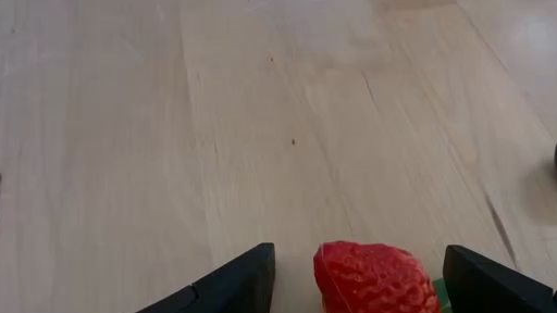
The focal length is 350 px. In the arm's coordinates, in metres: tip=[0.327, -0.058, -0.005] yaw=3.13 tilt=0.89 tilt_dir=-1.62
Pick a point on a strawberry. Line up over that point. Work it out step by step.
Strawberry: at (375, 303)
Spot straight below the gripper: (362, 259)
Error right in the image: about 0.000 m
Error up in the image: about -0.019 m
Image right, in the arm's axes = (cos(yaw), sin(yaw)) = (cos(3.13), sin(3.13)) = (-1.000, 0.012)
Image up, in the arm's axes = (-sin(yaw), cos(yaw)) = (-0.012, -1.000)
Move = error right * image right + error up * image up = 0.000 * (-1.000, 0.012) + (-0.019) * (-0.012, -1.000) = (0.000, 0.019) m
Target = tip + move = (0.327, -0.058) + (0.000, 0.019) = (0.327, -0.039) m
Distance to move = sqrt(0.000^2 + 0.019^2) = 0.019 m
Lined up to begin with (within 0.02 m)? 0.019 < 0.02, so yes
